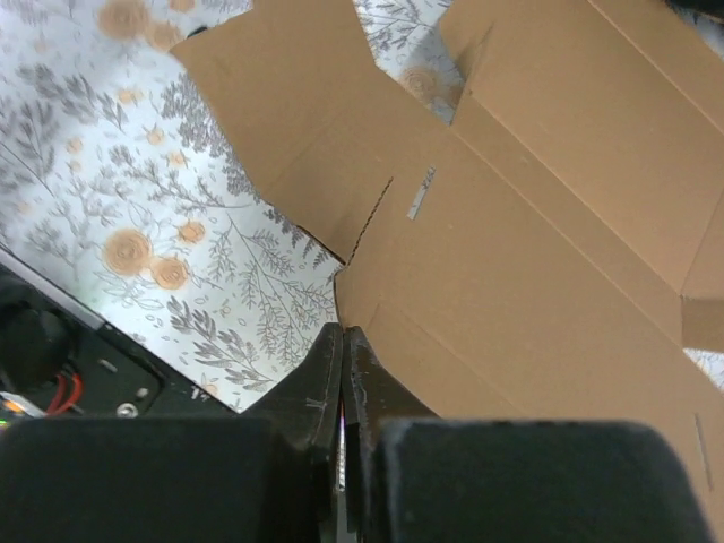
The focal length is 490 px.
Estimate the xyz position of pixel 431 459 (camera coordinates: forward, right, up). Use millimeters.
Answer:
(32, 5, -12)

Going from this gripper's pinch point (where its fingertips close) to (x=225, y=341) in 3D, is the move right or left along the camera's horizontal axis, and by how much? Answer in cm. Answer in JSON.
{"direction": "left", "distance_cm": 10.7}

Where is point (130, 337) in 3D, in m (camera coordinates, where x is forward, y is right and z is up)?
(0.393, -0.190, -0.054)

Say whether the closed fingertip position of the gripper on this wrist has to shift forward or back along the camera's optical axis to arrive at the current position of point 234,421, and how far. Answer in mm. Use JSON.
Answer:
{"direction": "back", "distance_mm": 115}

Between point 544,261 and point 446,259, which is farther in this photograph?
point 544,261

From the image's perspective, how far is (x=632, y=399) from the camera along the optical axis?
399 millimetres

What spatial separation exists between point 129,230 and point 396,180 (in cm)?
22.8

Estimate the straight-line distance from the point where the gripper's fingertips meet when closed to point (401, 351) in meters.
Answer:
0.198

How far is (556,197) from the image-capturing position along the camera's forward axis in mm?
434

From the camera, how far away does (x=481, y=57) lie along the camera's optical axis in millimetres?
440

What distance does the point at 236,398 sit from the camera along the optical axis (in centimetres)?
39.4

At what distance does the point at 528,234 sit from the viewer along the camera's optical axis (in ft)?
1.349

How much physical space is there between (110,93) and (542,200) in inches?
15.42

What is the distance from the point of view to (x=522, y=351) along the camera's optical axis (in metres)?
0.378

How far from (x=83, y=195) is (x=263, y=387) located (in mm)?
225

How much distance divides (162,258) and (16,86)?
204 millimetres

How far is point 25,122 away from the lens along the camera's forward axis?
0.414 m

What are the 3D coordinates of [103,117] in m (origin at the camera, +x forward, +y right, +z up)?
(0.422, -0.228, 0.136)

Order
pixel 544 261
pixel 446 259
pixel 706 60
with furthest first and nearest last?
1. pixel 706 60
2. pixel 544 261
3. pixel 446 259

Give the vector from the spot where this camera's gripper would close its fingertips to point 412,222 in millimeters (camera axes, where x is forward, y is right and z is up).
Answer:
(225, 44, 57)

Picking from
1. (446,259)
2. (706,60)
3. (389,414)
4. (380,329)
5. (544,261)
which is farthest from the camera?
(706,60)

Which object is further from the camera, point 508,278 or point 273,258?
point 273,258

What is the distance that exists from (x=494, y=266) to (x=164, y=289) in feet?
0.890

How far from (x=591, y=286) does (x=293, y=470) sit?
1.391ft

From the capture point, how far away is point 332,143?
351 mm

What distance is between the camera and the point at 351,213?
34.9 cm

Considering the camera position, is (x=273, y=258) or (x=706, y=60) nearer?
(x=273, y=258)
